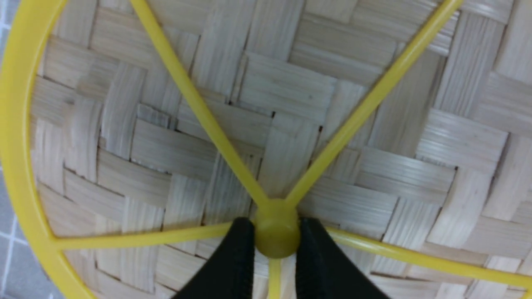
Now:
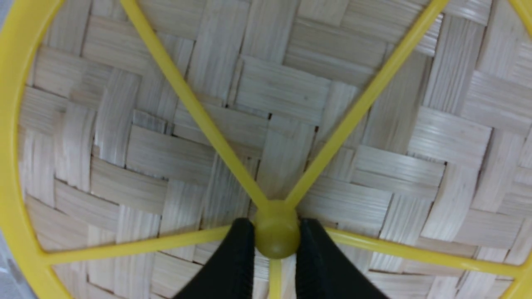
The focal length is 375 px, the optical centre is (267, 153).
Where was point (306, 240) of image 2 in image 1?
on the gripper
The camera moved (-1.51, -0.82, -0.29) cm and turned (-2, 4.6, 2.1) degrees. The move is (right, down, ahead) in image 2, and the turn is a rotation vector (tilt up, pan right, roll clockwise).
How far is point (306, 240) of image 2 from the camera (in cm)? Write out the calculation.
In image 1: it moves with the camera, so can't triangulate
Depth by eye ≈ 10.1 cm
